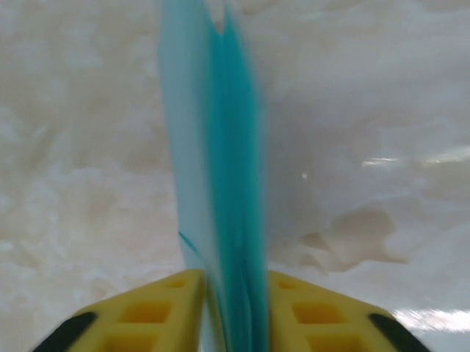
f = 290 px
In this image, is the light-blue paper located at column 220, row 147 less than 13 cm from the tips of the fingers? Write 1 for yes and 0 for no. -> 1
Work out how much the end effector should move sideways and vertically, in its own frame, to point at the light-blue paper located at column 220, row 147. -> 0.6 cm to the left; 2.2 cm up
